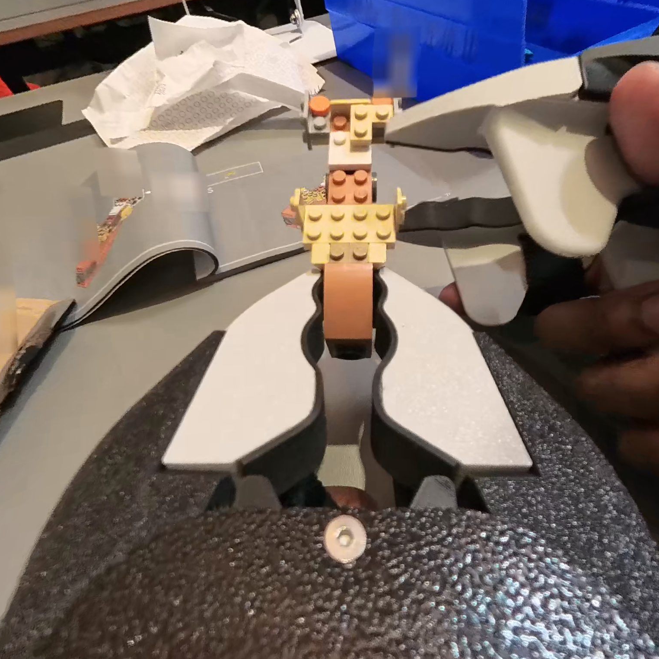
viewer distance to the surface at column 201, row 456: 67 mm
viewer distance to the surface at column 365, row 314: 112 mm
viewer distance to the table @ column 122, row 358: 215 mm
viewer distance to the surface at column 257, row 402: 77 mm
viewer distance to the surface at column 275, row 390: 79 mm
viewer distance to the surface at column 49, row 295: 248 mm
